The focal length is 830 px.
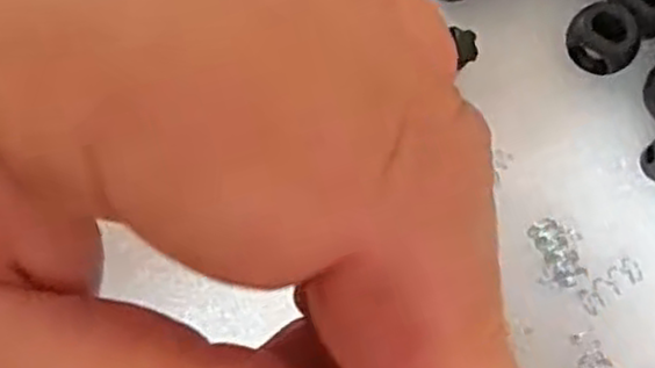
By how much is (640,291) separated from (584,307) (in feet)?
0.05

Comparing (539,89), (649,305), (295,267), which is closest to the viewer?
(295,267)

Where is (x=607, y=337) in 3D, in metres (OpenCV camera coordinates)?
(0.065, 0.036, 0.188)

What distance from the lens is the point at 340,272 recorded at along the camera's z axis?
70mm

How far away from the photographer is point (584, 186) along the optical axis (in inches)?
7.96

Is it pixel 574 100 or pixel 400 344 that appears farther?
pixel 574 100

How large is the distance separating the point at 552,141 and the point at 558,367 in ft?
0.19

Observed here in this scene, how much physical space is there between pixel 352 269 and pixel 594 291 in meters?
0.14

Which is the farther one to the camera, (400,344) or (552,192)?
(552,192)

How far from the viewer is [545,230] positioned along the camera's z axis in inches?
7.60

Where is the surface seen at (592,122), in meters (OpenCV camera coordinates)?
(0.068, -0.016, 0.207)

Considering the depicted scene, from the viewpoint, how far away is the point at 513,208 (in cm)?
19.8

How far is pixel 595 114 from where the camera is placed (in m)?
0.21

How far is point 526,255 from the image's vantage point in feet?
0.63

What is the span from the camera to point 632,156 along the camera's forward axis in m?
0.20

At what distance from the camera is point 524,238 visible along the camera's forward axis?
0.637ft

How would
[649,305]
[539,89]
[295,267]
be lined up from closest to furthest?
[295,267] < [649,305] < [539,89]

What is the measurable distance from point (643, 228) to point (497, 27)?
0.06 metres

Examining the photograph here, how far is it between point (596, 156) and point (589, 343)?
48mm

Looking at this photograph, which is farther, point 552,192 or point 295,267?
point 552,192

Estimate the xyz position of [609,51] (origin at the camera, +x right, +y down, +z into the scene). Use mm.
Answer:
(71, -33, 202)

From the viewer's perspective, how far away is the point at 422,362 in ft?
0.24

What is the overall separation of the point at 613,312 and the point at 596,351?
0.01 m
